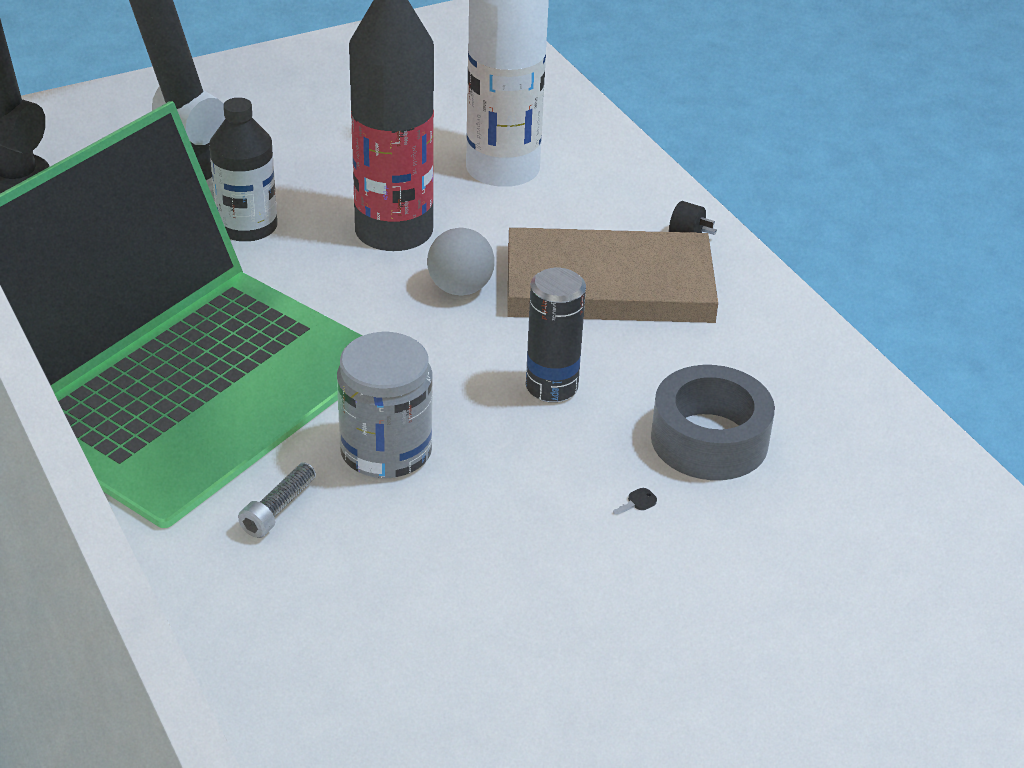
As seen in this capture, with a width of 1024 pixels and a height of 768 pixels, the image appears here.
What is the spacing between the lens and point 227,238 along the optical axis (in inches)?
71.46

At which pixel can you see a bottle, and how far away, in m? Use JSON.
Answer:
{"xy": [243, 174], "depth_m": 1.836}

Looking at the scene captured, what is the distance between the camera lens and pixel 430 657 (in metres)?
1.45

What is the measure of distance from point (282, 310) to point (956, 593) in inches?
28.96

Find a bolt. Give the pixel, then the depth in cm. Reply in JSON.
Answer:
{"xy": [274, 502], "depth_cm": 155.1}

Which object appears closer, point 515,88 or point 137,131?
point 137,131

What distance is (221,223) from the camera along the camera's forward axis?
1.81 meters

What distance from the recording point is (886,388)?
5.698 feet

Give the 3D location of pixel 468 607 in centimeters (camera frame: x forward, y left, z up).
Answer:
(149.2, 3.8, -19.5)

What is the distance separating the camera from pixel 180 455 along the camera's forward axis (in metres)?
1.61

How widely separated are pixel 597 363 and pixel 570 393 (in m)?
0.07

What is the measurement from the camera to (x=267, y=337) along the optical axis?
5.729 ft

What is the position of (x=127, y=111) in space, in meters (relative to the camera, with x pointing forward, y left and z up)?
(2.091, 0.471, 0.334)

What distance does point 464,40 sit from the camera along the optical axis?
225.2 centimetres

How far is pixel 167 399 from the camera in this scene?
167.0cm

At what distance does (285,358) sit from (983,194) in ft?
6.52

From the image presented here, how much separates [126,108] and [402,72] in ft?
1.65

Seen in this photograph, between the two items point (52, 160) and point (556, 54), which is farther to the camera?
point (556, 54)

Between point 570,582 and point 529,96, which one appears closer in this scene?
point 570,582
